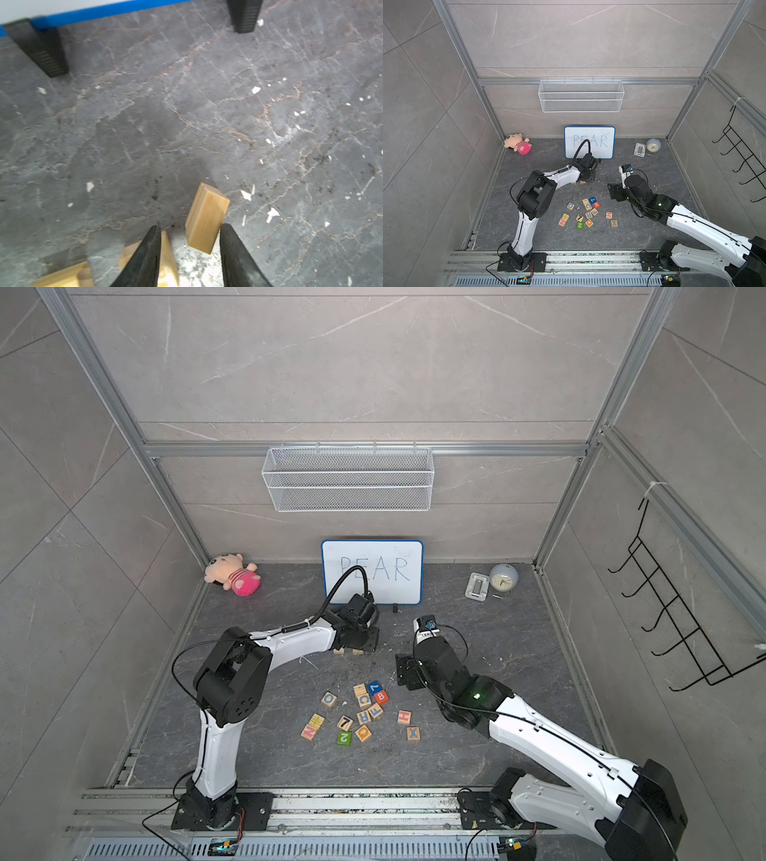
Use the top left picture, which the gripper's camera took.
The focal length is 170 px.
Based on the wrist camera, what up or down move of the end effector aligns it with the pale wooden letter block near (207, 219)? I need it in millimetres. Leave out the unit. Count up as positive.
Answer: 11
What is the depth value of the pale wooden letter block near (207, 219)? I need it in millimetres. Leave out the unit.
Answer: 92
